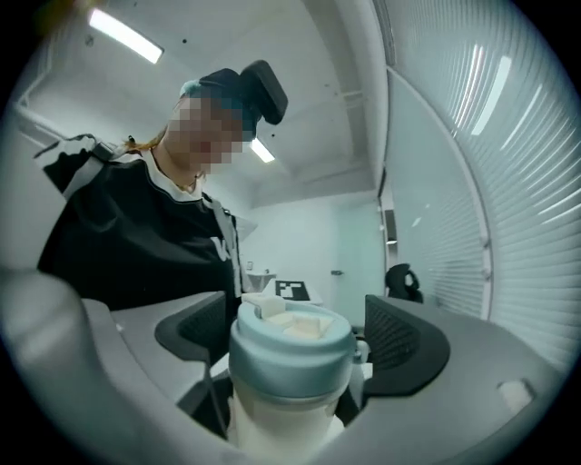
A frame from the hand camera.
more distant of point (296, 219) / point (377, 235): point (296, 219)
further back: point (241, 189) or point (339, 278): point (241, 189)
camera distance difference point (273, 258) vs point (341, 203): 0.38 metres
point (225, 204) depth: 3.12 metres
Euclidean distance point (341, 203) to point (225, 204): 2.65 metres
